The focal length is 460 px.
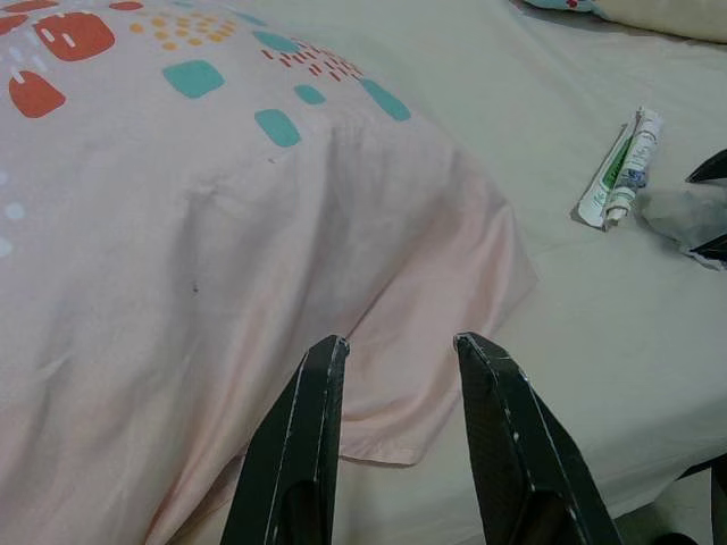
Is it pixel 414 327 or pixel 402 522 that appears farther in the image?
pixel 414 327

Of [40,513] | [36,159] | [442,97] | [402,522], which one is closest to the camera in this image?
[40,513]

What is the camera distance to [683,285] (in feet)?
1.063

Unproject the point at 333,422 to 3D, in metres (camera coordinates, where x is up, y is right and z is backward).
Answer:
(-0.026, -0.006, -0.082)

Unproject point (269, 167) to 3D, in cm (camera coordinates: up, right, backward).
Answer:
(4.9, -4.5, -21.0)

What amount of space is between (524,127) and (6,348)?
16.80 inches

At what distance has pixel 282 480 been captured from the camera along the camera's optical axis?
0.067 m

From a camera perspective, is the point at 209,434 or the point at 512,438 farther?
the point at 209,434

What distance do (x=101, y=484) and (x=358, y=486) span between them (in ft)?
0.447

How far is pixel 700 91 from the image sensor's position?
0.465 m

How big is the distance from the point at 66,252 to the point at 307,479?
0.151 meters

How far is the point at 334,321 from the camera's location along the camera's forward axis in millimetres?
257

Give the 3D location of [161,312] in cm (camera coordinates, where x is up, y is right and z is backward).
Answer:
(-1.4, -8.0, -17.8)

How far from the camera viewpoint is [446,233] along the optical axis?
0.302 m

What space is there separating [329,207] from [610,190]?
10.34 inches

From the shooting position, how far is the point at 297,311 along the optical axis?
218 millimetres

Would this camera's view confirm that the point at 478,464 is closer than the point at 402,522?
Yes

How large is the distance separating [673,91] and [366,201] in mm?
407

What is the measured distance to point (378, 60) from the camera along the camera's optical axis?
0.529 metres

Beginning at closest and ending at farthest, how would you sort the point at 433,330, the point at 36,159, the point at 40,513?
the point at 40,513
the point at 36,159
the point at 433,330

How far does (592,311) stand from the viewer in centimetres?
31.4

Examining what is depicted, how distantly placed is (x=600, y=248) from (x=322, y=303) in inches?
8.87

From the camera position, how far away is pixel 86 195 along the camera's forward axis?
0.594 feet
